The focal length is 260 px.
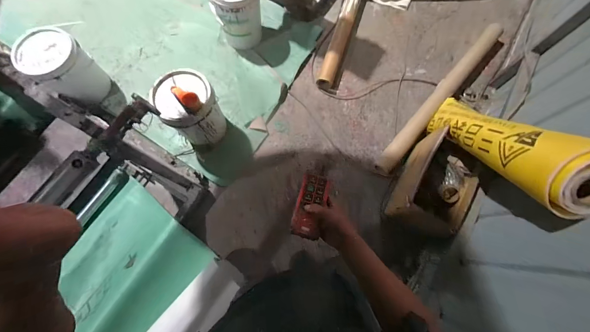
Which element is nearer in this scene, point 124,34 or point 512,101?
point 512,101

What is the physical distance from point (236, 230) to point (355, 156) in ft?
2.800

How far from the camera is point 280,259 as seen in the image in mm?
1464

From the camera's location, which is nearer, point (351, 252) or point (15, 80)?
point (351, 252)

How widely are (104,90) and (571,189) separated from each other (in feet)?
7.465

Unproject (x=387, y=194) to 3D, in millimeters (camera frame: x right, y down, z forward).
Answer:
(560, 171, 1567)

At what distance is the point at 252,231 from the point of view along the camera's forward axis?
1.464 metres

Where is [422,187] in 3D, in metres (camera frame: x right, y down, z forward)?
(0.705, 0.121, 1.422)

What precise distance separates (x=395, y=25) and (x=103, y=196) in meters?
2.221

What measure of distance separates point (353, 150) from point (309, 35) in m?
0.908

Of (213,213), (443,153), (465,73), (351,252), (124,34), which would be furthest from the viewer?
(124,34)

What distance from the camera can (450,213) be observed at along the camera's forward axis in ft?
4.309

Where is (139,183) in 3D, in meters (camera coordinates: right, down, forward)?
(-0.916, 0.106, 1.517)

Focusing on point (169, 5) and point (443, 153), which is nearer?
point (443, 153)

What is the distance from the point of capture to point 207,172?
61.44 inches

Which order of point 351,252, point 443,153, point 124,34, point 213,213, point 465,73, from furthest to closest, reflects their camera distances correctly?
point 124,34 → point 465,73 → point 213,213 → point 443,153 → point 351,252

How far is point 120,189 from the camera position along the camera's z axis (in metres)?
1.513

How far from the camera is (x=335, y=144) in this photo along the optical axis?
5.402 feet

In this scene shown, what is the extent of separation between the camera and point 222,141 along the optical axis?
1647mm

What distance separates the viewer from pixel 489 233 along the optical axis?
3.680 feet

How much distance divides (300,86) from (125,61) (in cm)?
125.2

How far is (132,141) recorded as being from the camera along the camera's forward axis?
154.1cm

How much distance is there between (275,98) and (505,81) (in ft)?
4.863
